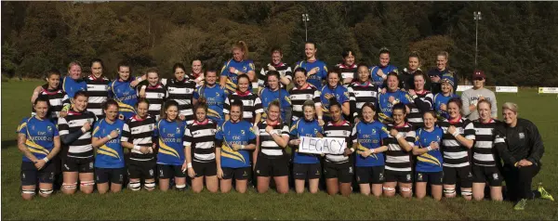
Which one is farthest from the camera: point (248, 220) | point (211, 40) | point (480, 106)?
point (211, 40)

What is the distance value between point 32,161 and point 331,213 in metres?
4.47

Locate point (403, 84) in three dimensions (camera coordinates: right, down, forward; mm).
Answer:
(2172, -447, 8664)

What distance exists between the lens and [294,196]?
7441 mm

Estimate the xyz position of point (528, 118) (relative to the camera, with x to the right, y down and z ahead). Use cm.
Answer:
(1096, 35, 2173)

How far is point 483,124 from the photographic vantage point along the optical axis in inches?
293

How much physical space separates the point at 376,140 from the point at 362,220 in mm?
1602

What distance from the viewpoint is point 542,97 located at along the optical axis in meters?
39.4

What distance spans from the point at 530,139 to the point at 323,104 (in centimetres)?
325

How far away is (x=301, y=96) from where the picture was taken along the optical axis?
8.37 metres

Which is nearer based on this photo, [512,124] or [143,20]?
[512,124]

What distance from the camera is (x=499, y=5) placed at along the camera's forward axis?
60.3 metres

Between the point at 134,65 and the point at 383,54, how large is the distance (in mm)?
54548

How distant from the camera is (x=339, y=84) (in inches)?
339

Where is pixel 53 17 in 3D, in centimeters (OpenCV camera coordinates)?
(-2777, -1151, 6100)

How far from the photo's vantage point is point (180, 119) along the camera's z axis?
7.81m

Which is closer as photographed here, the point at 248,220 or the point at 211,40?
the point at 248,220

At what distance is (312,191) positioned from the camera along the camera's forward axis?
7.72 metres

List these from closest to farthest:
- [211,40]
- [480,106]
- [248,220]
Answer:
[248,220] → [480,106] → [211,40]

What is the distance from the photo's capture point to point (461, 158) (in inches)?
291

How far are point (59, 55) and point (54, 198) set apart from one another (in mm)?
57684

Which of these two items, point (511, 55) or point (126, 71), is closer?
point (126, 71)

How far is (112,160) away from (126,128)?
1.76 feet
